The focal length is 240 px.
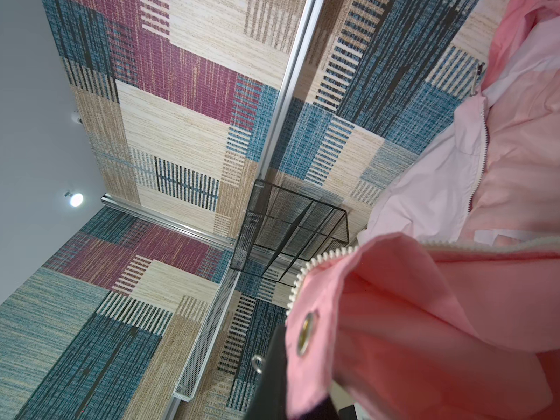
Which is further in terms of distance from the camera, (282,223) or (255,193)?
(282,223)

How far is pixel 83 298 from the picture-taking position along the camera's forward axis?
0.769 metres

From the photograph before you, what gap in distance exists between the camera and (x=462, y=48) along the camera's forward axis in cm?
44.0

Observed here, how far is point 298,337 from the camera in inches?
3.11

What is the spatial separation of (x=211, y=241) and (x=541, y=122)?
3.199 feet

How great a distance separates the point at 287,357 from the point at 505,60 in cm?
52.8

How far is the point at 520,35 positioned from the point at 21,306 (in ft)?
4.186

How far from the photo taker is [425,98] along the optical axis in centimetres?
51.2

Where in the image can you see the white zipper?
(296, 286)

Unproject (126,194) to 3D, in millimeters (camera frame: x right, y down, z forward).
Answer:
(-595, -56, 948)

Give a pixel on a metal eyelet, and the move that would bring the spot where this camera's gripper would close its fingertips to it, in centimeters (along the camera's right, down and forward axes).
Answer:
(307, 333), offset (0.6, -1.2, -1.8)

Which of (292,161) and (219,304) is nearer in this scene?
(292,161)

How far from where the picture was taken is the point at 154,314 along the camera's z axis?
31.41 inches

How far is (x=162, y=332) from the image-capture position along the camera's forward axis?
30.45 inches

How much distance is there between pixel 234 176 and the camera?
2.541 ft

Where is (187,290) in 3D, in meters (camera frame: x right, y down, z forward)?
(-0.330, 0.270, 0.872)

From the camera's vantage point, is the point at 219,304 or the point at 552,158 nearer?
the point at 552,158

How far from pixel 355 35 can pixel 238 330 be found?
86.8 centimetres

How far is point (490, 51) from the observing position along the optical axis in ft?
1.335
